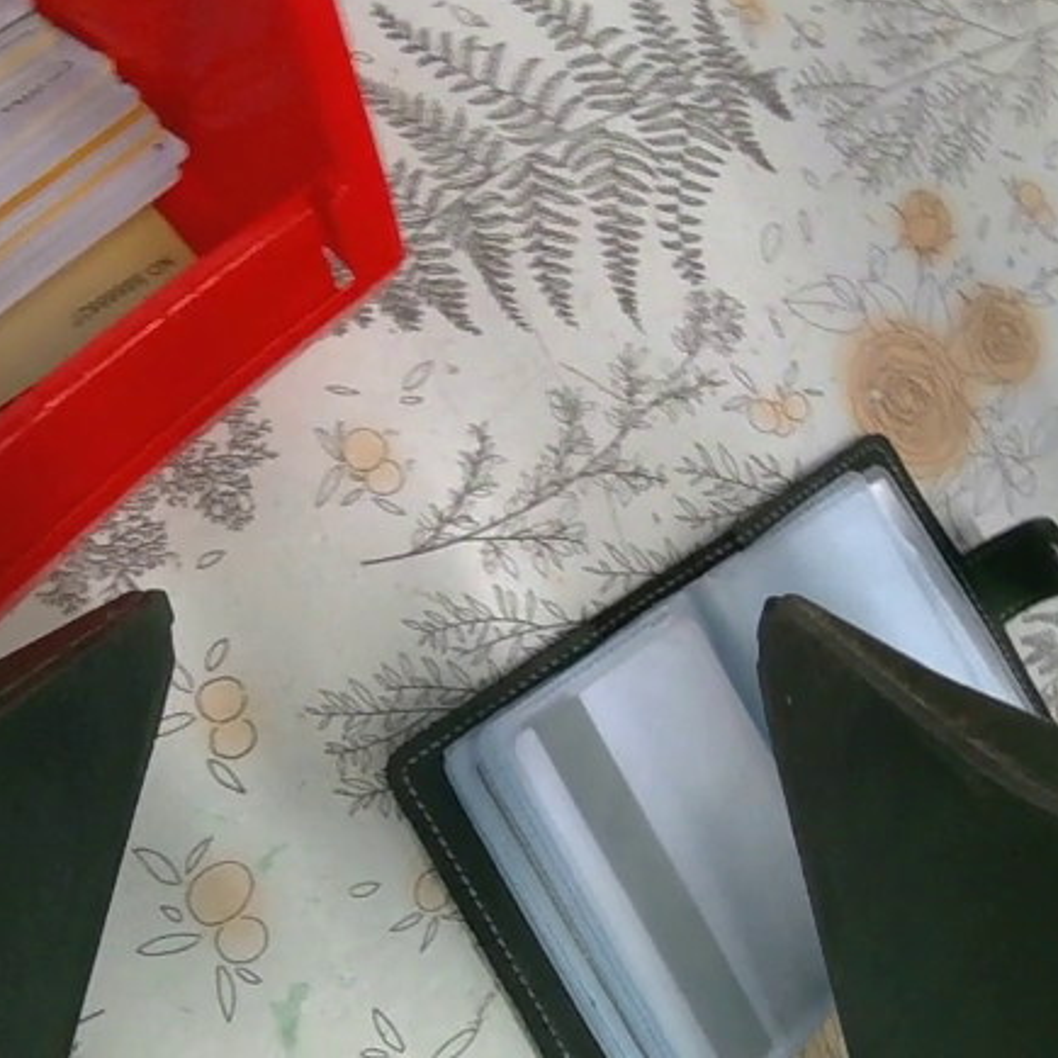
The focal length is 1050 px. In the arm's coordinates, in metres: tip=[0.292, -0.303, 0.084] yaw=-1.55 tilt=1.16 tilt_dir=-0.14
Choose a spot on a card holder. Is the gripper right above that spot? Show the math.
Card holder: at (550, 850)
Going straight down, the gripper lands at: (344, 665)
Offset right in the picture ≈ 0.041 m
Offset up in the picture ≈ -0.037 m
Picture right, in the arm's axes = (cos(yaw), sin(yaw)) = (cos(-1.55), sin(-1.55)) = (0.021, -1.000)
Picture up, in the arm's axes = (-sin(yaw), cos(yaw)) = (1.000, 0.021)
Move = offset right * picture right + offset up * picture up = 0.041 * (0.021, -1.000) + (-0.037) * (1.000, 0.021) = (-0.036, -0.042) m
New position = tip + move = (0.292, -0.303) + (-0.036, -0.042) = (0.256, -0.345) m
Length of the move = sqrt((-0.036)^2 + (-0.042)^2) = 0.055 m
Lined up (within 0.02 m)? 0.055 >= 0.02, so no
